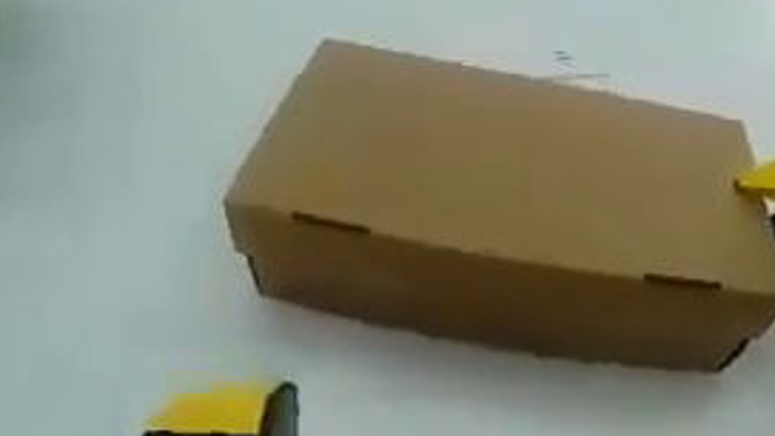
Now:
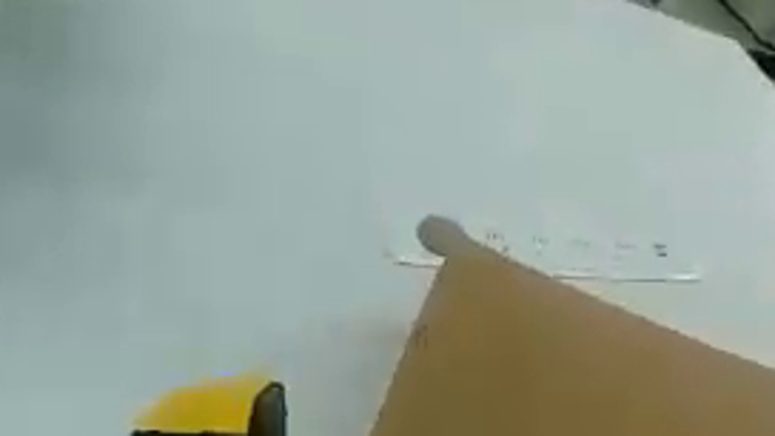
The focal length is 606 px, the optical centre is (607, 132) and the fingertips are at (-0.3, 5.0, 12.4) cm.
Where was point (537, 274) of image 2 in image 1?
[411, 56]
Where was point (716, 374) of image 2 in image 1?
[588, 110]
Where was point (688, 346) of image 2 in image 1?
[559, 90]
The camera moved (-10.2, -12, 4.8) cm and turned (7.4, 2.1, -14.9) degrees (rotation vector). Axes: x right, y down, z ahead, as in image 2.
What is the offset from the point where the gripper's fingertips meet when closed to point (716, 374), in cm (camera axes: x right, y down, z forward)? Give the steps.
In image 1: (588, 110)
Lens distortion: too large to triangulate
Estimated depth ~ 34.1 cm
Right of the camera ~ 6.6 cm
Down from the camera ~ 14.6 cm
From the fingertips = (right, down, depth) - fingertips = (6.6, 14.6, 34.1) - (-0.3, 5.0, 12.4) = (6.9, 9.6, 21.7) cm
Would closing now pinch that exact spot? no
